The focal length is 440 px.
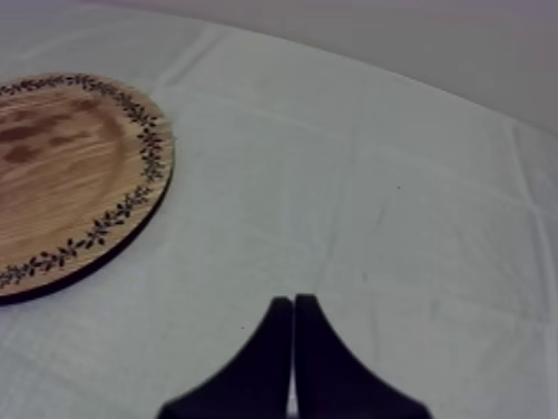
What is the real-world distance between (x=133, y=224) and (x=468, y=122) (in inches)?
17.75

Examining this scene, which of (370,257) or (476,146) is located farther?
(476,146)

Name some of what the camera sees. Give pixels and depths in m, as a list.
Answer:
- round wooden board (23, 178): 0.338 m

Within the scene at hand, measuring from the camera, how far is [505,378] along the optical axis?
28.3 cm

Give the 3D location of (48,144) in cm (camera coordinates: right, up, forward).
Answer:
(-22.3, 6.2, 37.2)

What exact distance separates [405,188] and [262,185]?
0.476 ft

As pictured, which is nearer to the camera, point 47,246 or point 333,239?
point 47,246

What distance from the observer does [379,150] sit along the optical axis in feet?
1.49

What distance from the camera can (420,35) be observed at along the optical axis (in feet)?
1.83

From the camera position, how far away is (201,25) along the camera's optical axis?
59.4cm

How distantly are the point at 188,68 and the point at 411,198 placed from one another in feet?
1.01

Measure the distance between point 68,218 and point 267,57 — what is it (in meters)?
0.35

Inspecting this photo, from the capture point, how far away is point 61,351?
244 millimetres

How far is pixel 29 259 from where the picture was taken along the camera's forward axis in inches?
10.99

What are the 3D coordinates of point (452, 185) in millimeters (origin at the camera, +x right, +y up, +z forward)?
(185, 26, 437)

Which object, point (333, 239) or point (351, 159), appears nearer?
point (333, 239)

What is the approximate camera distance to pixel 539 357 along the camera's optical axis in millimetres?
299

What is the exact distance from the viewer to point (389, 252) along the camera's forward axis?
35.6 centimetres
